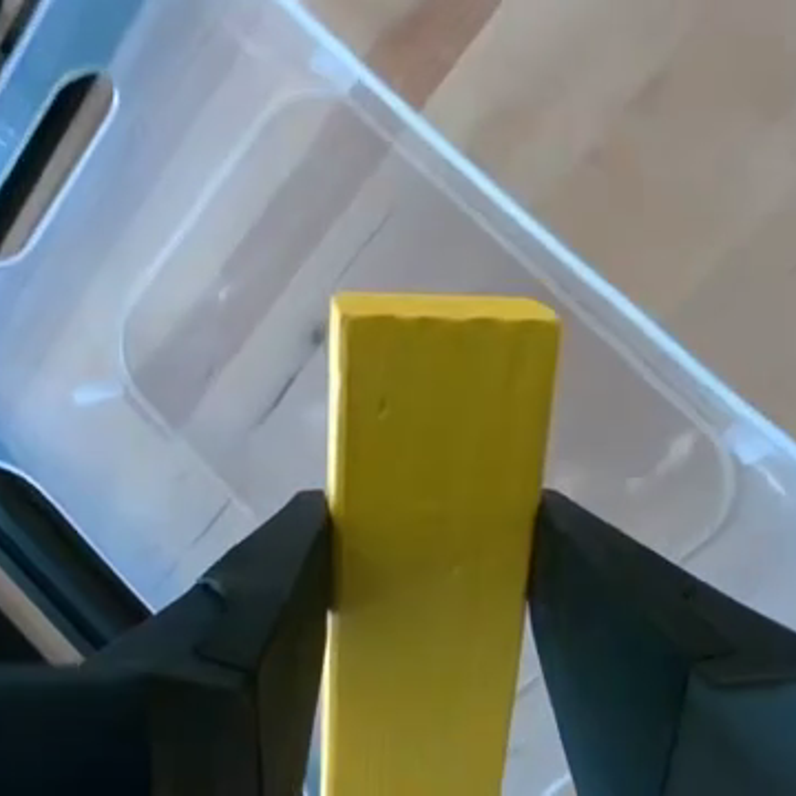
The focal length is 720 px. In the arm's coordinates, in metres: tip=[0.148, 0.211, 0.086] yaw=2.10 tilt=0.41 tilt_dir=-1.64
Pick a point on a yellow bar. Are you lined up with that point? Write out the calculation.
Yellow bar: at (432, 531)
Spot straight below the gripper: (431, 529)
Error right in the picture ≈ 0.003 m
Error up in the picture ≈ 0.004 m
Picture right, in the arm's axes = (cos(yaw), sin(yaw)) = (cos(2.10), sin(2.10)) = (-0.505, 0.863)
Picture up, in the arm's axes = (-sin(yaw), cos(yaw)) = (-0.863, -0.505)
Move = error right × picture right + error up × picture up = 0.003 × (-0.505, 0.863) + 0.004 × (-0.863, -0.505) = (-0.005, 0.001) m
Target = tip + move = (0.148, 0.211) + (-0.005, 0.001) = (0.143, 0.212) m
Length of the move = √((-0.005)² + 0.001²) = 0.005 m
Lined up (within 0.02 m)? 0.005 < 0.02, so yes
